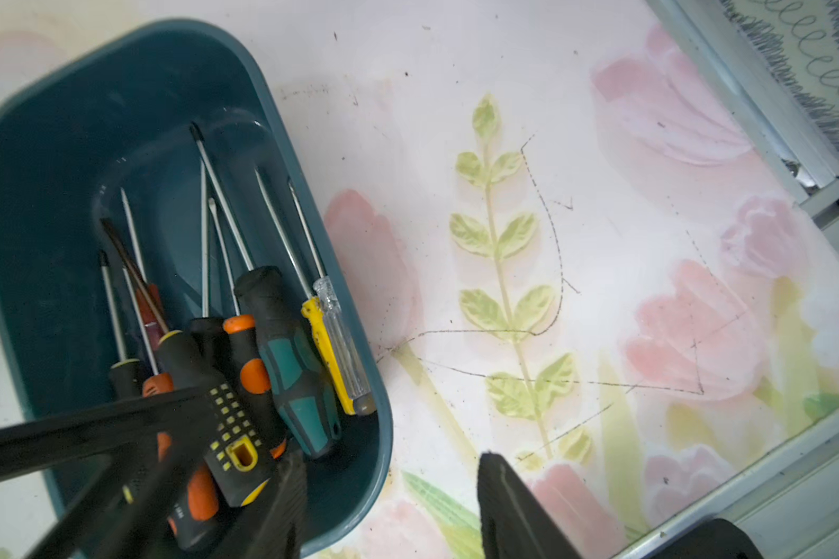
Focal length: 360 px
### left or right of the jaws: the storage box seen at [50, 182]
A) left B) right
A

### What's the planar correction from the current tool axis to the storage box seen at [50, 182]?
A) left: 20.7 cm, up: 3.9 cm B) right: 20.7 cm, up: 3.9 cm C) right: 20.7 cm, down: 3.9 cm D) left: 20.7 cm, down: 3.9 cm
A

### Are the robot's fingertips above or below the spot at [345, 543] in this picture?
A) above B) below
A

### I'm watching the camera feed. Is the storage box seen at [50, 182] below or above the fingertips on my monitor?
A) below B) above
B

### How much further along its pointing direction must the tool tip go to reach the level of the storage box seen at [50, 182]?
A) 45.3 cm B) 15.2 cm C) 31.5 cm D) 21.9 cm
B

